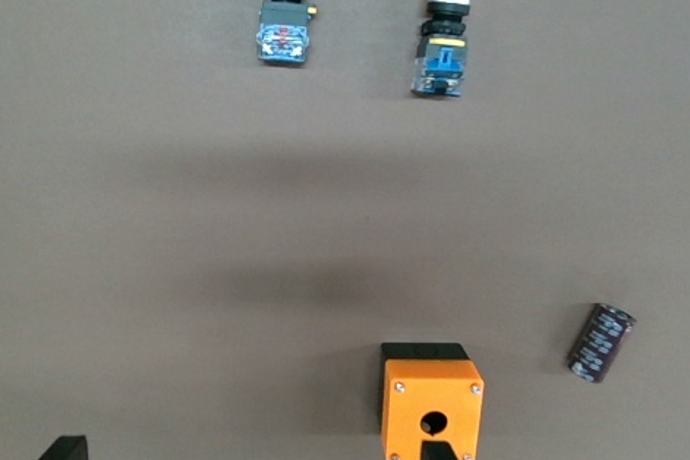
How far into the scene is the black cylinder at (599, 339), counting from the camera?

From the look of it, the black cylinder at (599, 339) is 46.4 cm from the camera.

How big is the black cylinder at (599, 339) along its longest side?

Measured end to end, the black cylinder at (599, 339) is approximately 6.6 cm.

